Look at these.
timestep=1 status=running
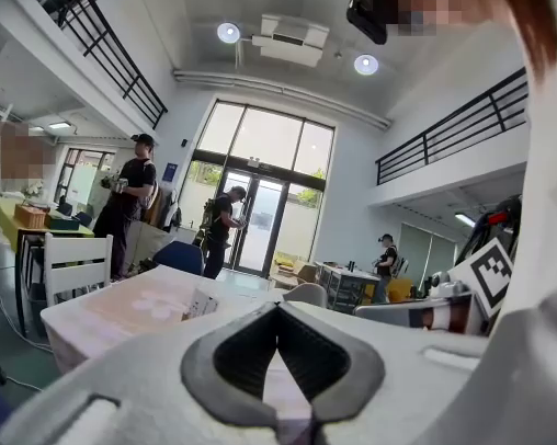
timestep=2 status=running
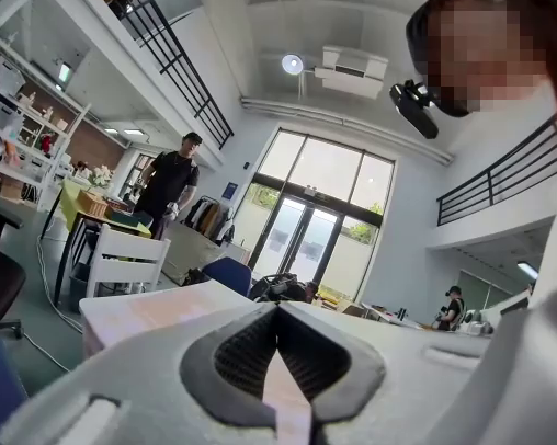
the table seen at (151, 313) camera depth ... 0.4 metres
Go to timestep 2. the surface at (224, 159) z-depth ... 4.3 metres
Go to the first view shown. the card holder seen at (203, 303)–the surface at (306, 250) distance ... 3.8 metres
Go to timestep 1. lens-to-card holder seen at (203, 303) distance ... 0.4 metres
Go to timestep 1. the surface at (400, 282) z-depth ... 3.8 metres
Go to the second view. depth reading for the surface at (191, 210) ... 3.6 metres
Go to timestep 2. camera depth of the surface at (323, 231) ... 3.9 metres
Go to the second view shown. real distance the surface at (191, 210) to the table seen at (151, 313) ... 3.7 metres
